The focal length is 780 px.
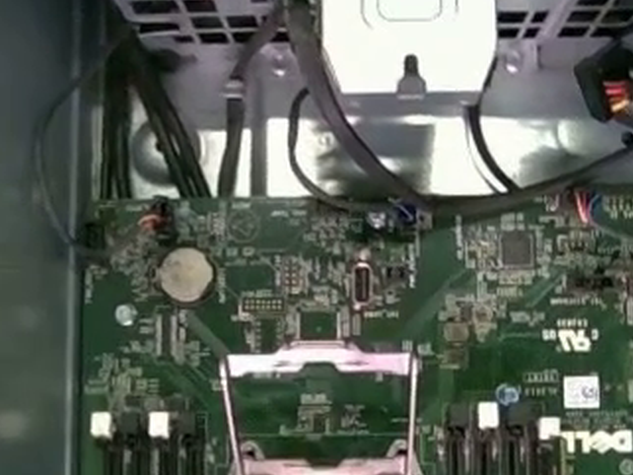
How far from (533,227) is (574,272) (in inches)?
0.90

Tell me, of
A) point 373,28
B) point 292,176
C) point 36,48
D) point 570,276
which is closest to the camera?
point 373,28

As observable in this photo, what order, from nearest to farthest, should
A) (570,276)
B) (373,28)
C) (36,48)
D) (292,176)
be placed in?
1. (373,28)
2. (36,48)
3. (570,276)
4. (292,176)

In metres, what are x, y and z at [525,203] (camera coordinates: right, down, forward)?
(0.079, -0.012, 0.294)

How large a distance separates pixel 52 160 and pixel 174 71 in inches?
2.85

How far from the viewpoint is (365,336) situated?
0.943 ft

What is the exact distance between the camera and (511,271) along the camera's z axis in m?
0.290

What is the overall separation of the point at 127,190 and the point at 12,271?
8.3cm

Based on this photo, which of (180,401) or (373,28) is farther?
(180,401)

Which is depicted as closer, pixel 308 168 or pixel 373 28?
pixel 373 28

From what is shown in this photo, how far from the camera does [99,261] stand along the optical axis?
11.67 inches

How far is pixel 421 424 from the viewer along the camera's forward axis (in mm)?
280

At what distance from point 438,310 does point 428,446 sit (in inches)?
1.98

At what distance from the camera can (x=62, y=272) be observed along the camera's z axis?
0.282 meters

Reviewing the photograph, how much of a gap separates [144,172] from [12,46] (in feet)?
0.277

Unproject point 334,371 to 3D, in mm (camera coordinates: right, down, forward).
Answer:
(7, 50, 286)

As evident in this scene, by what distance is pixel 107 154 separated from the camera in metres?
0.319

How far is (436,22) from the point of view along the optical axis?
8.71 inches

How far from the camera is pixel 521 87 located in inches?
12.41

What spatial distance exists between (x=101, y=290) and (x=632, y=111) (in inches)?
7.92

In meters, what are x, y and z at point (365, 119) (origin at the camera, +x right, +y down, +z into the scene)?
(0.020, -0.047, 0.318)

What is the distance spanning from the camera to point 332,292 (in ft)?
0.955

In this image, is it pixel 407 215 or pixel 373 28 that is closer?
pixel 373 28
